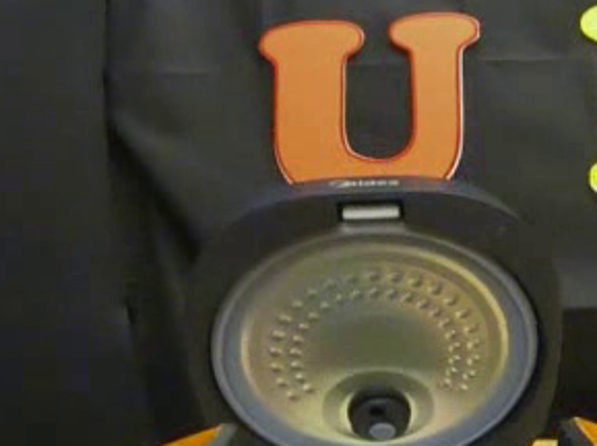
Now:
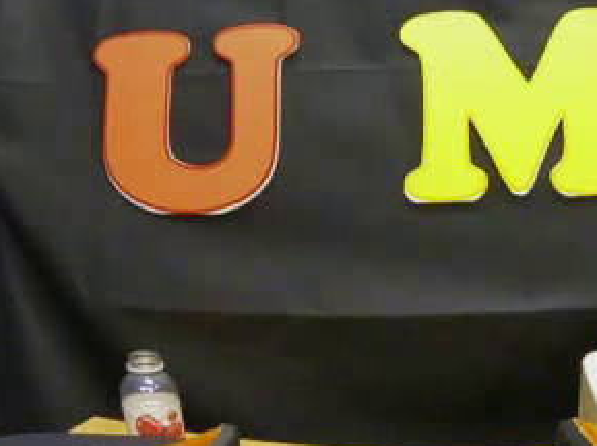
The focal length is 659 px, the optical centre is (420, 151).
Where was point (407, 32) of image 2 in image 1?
[588, 22]
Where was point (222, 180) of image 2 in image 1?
[403, 173]
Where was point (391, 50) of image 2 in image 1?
[573, 40]
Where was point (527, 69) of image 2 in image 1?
out of view
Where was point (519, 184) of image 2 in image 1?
out of view
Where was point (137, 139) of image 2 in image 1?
[310, 132]
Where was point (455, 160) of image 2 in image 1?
out of view
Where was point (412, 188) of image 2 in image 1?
out of view
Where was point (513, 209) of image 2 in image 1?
out of view
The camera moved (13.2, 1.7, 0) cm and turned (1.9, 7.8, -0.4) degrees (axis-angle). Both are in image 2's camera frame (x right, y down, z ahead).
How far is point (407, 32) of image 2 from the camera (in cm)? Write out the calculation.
Match in image 1: (588, 22)
Lens distortion: too large to triangulate
Depth ≈ 89.2 cm
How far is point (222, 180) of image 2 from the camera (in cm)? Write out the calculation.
Match in image 1: (403, 173)
Lens distortion: too large to triangulate
Depth ≈ 86.8 cm
